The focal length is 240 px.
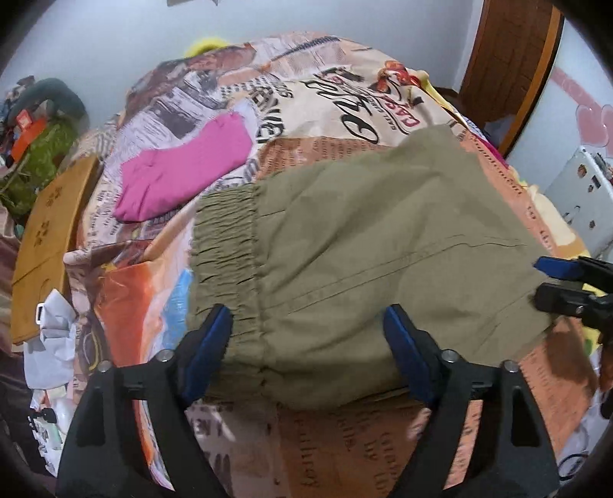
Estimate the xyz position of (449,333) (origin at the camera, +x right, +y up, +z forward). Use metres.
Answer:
(0.073, -0.044, 0.098)

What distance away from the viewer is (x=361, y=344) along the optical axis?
0.100 meters

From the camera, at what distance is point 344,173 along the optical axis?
0.154 metres

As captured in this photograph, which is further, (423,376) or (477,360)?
(477,360)

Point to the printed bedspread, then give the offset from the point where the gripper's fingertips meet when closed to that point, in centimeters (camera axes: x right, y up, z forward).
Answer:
(330,92), offset (3.8, 29.2, 20.1)

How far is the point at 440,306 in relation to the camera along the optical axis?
107 mm

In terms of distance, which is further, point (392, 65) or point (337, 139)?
point (392, 65)

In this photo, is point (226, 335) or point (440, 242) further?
point (440, 242)

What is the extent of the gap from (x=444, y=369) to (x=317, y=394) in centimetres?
6.0

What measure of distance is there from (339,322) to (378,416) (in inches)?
2.17

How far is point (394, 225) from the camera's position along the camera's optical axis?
0.131 m

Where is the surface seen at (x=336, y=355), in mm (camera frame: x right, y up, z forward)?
(13, -50, 100)

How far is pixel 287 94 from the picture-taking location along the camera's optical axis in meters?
0.320

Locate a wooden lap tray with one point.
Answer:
[50,238]

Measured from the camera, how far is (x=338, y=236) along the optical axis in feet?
0.425

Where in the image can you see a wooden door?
(510,65)

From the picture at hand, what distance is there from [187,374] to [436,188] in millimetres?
183

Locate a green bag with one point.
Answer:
(35,161)

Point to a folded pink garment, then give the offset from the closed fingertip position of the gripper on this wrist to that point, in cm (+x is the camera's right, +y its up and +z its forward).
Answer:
(184, 169), offset (-19.0, 15.5, 18.3)

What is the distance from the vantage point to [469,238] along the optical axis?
0.433 feet

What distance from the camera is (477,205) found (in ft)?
0.515

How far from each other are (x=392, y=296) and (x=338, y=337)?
0.036 meters
